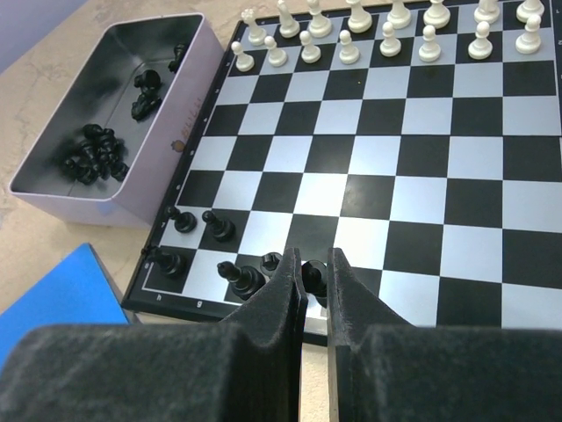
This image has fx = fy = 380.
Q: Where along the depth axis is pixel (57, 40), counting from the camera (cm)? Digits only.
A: 51.9
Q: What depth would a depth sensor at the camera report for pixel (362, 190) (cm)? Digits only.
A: 24.2
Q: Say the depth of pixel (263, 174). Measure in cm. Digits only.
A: 27.6
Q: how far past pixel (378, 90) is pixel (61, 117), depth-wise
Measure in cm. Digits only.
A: 7.4
